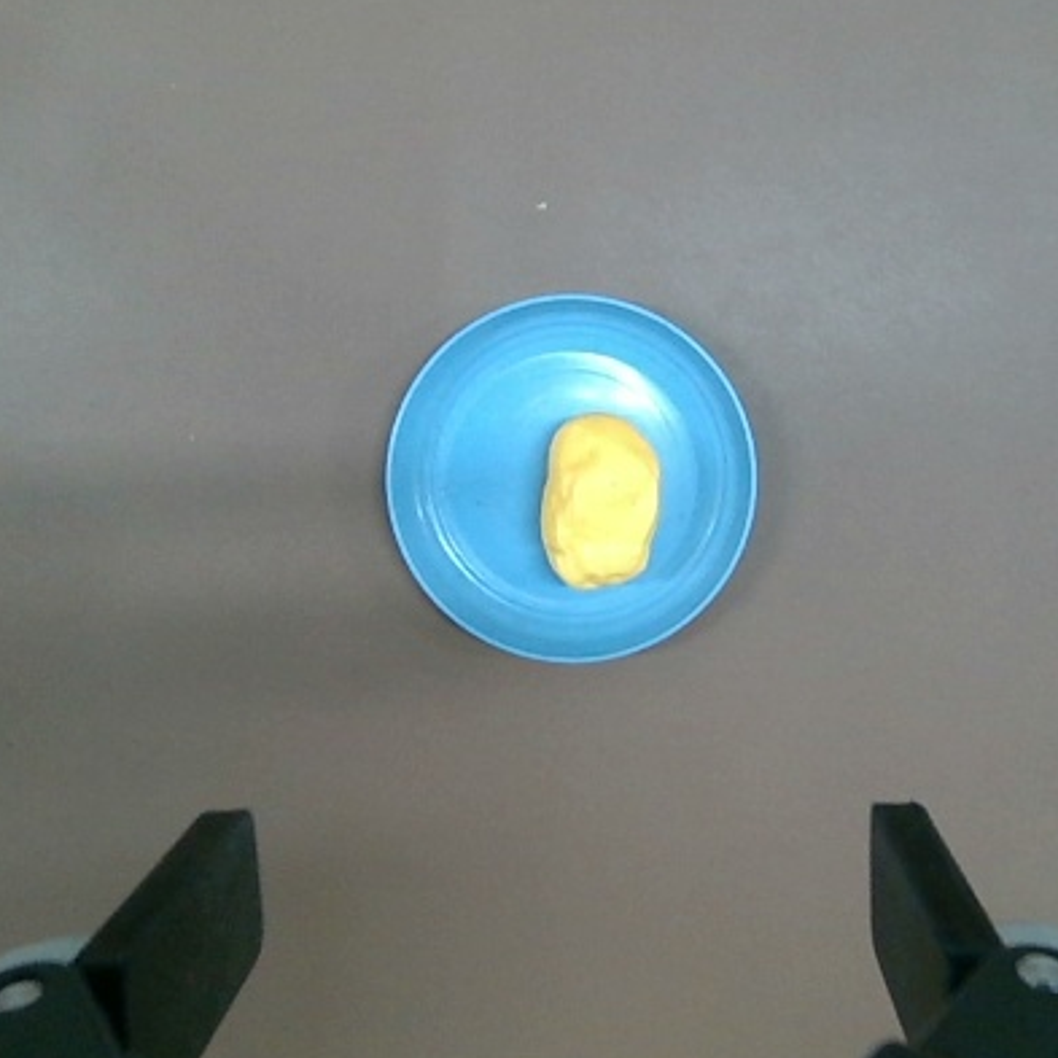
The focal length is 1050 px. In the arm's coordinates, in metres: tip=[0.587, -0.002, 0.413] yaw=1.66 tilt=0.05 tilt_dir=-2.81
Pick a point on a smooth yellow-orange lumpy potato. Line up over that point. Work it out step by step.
Smooth yellow-orange lumpy potato: pixel (601, 494)
Spot straight below the gripper: (614, 513)
Error right in the picture: about -0.006 m
Error up in the picture: about 0.011 m
Picture right, in the arm's axes = (cos(yaw), sin(yaw)) = (cos(1.66), sin(1.66)) = (-0.089, 0.996)
Picture up, in the arm's axes = (-sin(yaw), cos(yaw)) = (-0.996, -0.089)
Move = error right * picture right + error up * picture up = -0.006 * (-0.089, 0.996) + 0.011 * (-0.996, -0.089) = (-0.010, -0.007) m
New position = tip + move = (0.587, -0.002) + (-0.010, -0.007) = (0.577, -0.009) m
Distance to move = sqrt((-0.010)^2 + (-0.007)^2) = 0.012 m
Lined up already (within 0.02 m)? 0.012 < 0.02, so yes
